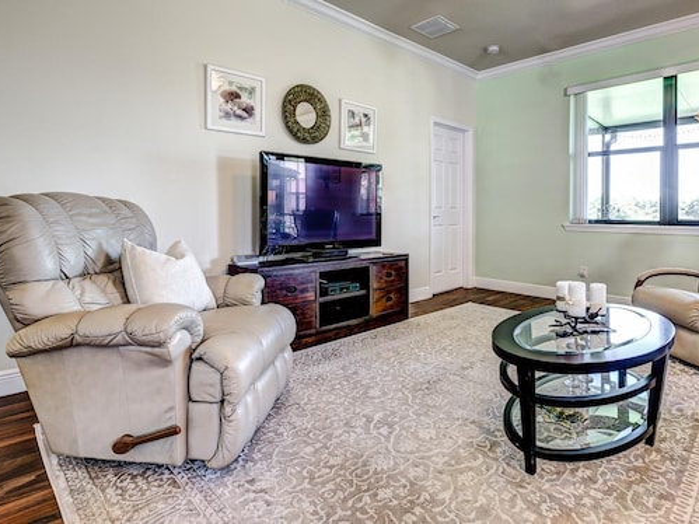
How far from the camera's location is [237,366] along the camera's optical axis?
5.34 ft

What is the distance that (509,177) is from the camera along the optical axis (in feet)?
17.2

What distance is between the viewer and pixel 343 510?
4.75ft

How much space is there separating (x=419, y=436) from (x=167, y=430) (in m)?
1.03

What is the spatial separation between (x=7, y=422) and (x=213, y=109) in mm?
2225

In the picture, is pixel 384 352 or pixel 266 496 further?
pixel 384 352

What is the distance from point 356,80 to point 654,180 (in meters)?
3.08

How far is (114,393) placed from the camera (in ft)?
5.37

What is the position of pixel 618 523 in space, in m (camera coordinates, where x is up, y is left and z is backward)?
(-0.82, -0.84, -1.34)

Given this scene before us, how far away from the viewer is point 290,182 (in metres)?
3.28

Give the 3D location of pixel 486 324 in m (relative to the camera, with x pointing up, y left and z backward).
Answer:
(-0.54, -1.20, -3.77)

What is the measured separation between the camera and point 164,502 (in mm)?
1528

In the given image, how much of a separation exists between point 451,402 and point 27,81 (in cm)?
289

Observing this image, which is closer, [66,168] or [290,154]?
[66,168]

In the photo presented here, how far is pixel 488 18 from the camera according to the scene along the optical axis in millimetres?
3865

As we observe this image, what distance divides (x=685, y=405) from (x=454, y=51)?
3.95m

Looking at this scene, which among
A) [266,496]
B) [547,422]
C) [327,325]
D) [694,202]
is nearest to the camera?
[266,496]

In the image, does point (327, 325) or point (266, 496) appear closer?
point (266, 496)

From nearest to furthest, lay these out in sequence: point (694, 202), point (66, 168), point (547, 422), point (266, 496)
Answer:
point (266, 496), point (547, 422), point (66, 168), point (694, 202)

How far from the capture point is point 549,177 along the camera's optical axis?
486 cm

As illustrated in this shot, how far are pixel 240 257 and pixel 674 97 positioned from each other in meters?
4.24

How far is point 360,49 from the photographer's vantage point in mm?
4108

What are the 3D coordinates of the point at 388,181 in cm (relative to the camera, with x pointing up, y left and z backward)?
(82, -40, -444)
